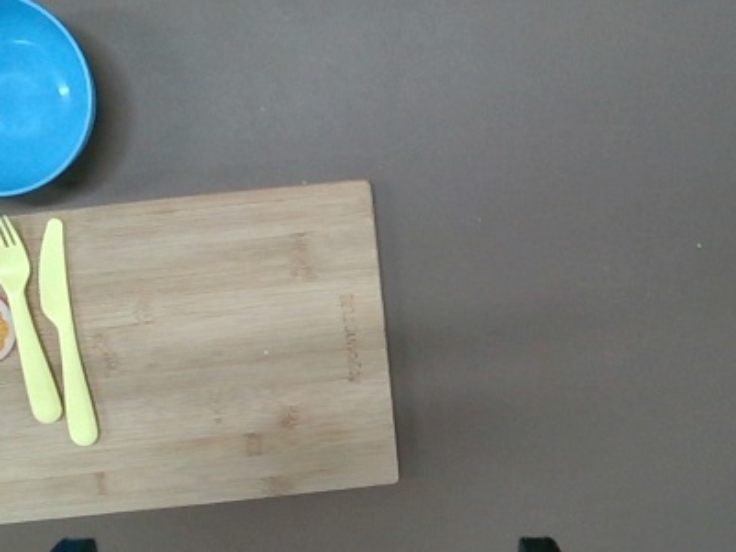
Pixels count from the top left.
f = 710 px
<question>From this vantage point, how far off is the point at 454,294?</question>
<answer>approx. 55.4 cm</answer>
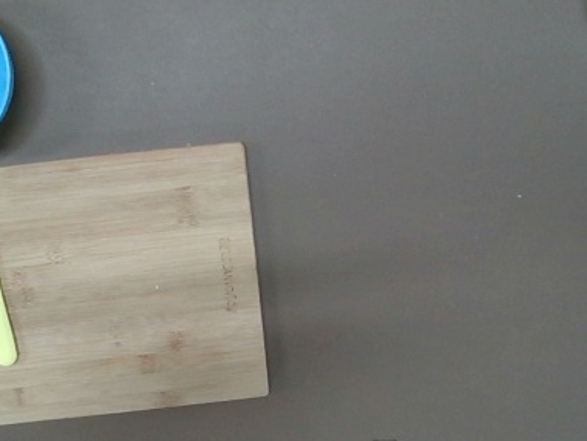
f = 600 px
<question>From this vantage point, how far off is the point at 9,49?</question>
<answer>approx. 50.2 cm</answer>
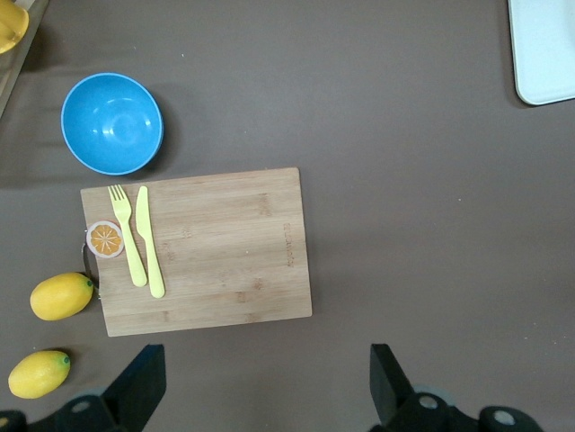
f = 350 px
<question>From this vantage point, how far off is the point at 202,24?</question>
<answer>approx. 50.4 cm</answer>
